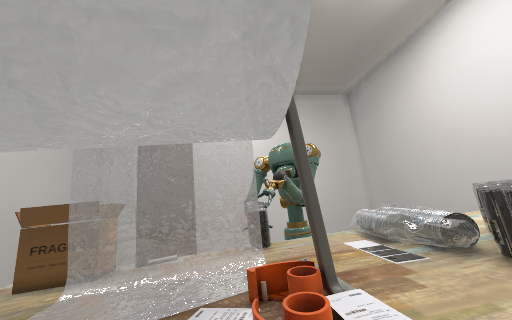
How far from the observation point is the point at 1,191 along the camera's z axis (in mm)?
1537

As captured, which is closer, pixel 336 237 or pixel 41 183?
pixel 336 237

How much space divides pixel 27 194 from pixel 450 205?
4.242m

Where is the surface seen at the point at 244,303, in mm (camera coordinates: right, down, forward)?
(-21, 257, 355)

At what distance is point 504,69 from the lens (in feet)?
5.766

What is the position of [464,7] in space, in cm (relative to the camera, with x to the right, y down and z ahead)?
(210.3, -153.8, 200.0)

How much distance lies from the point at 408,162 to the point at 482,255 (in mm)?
2738

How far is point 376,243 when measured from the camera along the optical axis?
0.655 metres

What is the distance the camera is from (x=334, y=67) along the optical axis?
2.995 m

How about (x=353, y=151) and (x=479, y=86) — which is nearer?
(x=479, y=86)

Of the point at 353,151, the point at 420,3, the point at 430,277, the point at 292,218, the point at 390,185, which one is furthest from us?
the point at 353,151

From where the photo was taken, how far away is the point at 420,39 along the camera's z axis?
2.436 meters

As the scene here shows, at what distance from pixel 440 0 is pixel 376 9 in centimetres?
66.8

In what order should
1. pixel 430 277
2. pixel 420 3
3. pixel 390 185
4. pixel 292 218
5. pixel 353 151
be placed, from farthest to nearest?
pixel 353 151 > pixel 390 185 > pixel 420 3 > pixel 292 218 > pixel 430 277

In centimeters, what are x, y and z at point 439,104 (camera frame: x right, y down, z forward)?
(211.0, -63.8, 228.0)

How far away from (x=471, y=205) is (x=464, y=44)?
5.420 feet

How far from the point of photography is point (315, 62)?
283.6 cm

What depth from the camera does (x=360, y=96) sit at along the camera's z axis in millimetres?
3487

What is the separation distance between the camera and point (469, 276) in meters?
0.361

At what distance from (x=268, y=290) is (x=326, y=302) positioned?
16.9 cm

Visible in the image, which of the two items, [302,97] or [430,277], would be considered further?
[302,97]

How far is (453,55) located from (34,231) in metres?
3.431

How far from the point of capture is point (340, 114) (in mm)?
3728
